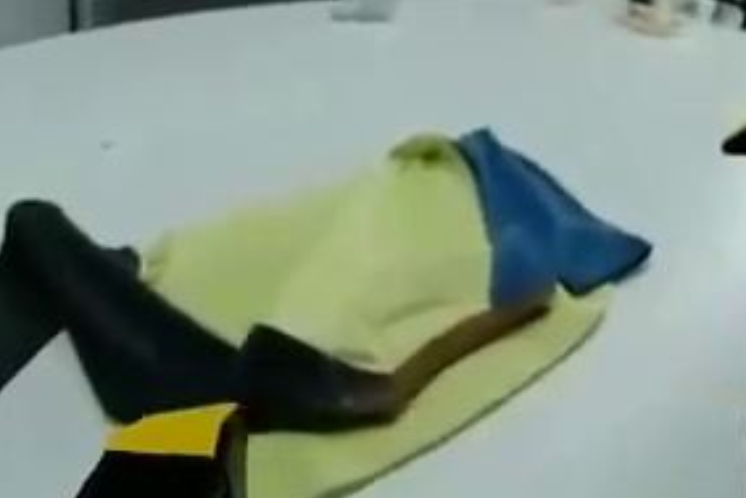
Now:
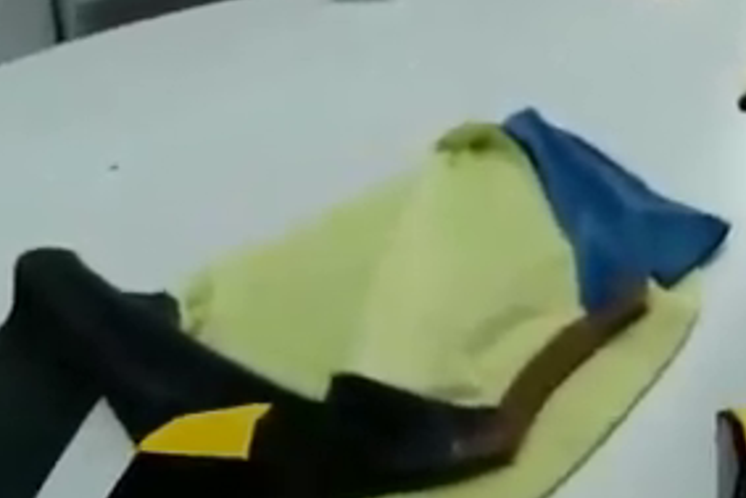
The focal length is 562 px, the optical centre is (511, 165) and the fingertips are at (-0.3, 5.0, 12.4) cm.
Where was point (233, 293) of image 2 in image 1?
[187, 256]
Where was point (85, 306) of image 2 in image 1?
[62, 254]
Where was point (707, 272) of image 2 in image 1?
[620, 286]
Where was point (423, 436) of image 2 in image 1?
[318, 387]
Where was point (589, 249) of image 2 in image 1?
[508, 254]
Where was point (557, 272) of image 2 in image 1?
[473, 270]
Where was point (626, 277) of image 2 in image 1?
[537, 282]
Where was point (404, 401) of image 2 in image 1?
[309, 356]
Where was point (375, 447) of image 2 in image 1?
[279, 393]
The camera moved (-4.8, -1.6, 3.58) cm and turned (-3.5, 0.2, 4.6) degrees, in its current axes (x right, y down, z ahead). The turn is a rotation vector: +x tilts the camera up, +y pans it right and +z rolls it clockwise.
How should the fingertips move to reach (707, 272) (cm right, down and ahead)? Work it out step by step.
Match in image 1: (620, 286)
Lens distortion: too large to triangulate
Depth by eye ≈ 34.7 cm
Right of the camera ≈ 12.8 cm
Down from the camera ≈ 7.0 cm
From the fingertips = (right, down, depth) − fingertips = (12.8, 7.0, 34.7) − (-0.3, 5.0, 12.4) = (13.1, 2.0, 22.3) cm
Is that point where the fingertips would close? no
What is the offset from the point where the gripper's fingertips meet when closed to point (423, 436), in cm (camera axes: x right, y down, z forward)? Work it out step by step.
Match in image 1: (318, 387)
Lens distortion: too large to triangulate
Depth by eye ≈ 21.5 cm
Right of the camera ≈ -3.7 cm
Down from the camera ≈ 11.4 cm
From the fingertips = (right, down, depth) − fingertips = (-3.7, 11.4, 21.5) − (-0.3, 5.0, 12.4) = (-3.4, 6.4, 9.1) cm
Is that point where the fingertips would close? no
